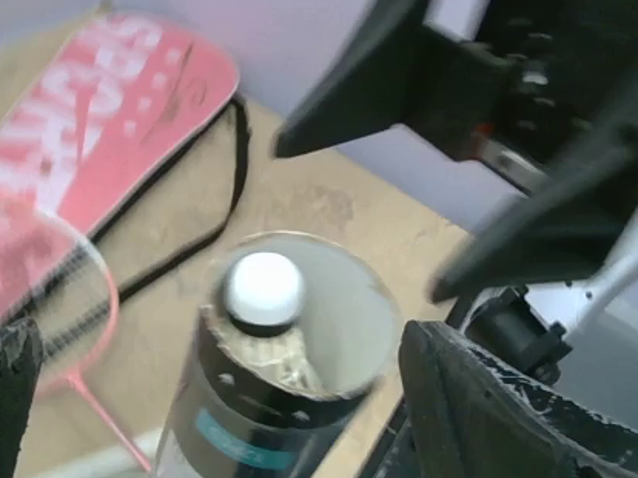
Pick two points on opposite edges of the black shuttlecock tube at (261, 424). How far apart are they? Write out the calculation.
True span ≈ 5.8 cm
Edge pixels: (174, 398), (330, 445)
Span in the image = sqrt((330 - 174)^2 + (445 - 398)^2) = 163 px
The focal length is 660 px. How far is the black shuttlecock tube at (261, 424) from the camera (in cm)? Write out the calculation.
Depth = focal length * true span / span in the image = 660 * 5.8 / 163 = 23.5 cm
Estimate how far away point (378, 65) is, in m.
0.279
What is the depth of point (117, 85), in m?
0.882
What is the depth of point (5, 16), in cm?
92.2
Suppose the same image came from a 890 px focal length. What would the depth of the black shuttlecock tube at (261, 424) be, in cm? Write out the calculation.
Depth = focal length * true span / span in the image = 890 * 5.8 / 163 = 31.7 cm
